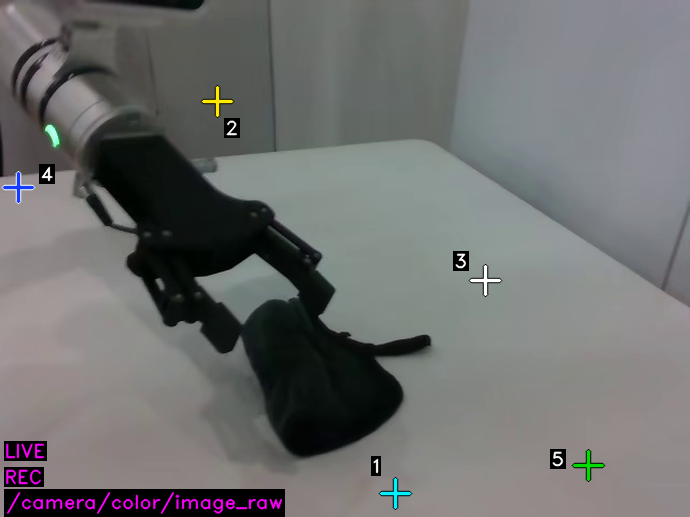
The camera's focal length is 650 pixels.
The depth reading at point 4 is 26.2 inches.
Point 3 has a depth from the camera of 22.0 inches.
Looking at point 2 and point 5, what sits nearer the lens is point 5.
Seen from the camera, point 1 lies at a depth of 13.8 inches.
